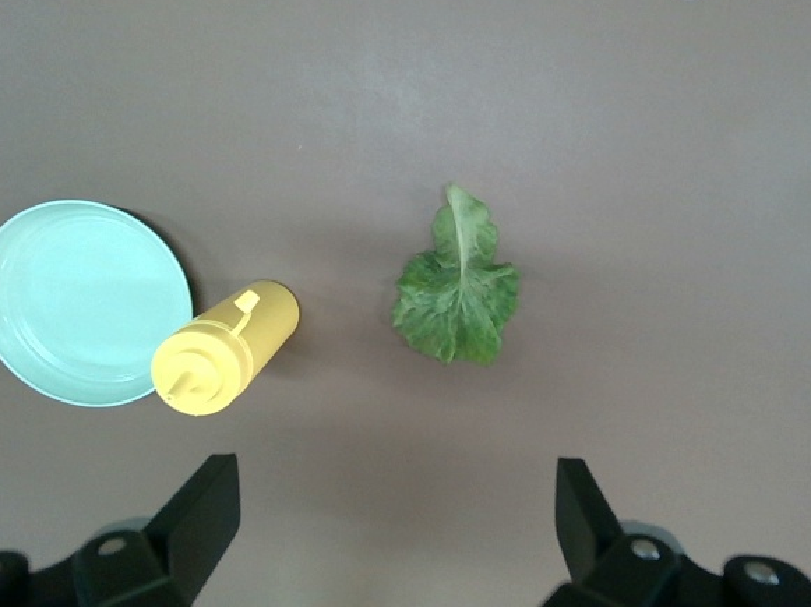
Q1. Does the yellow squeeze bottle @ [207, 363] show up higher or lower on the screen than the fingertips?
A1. Higher

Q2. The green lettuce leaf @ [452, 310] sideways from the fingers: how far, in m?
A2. Right: 0.027 m

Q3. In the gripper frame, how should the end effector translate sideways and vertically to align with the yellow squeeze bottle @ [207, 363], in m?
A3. Left: 0.140 m, down: 0.021 m

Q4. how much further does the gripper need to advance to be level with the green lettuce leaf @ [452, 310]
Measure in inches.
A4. 13.8 in

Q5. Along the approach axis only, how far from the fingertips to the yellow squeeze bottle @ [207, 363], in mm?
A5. 192 mm

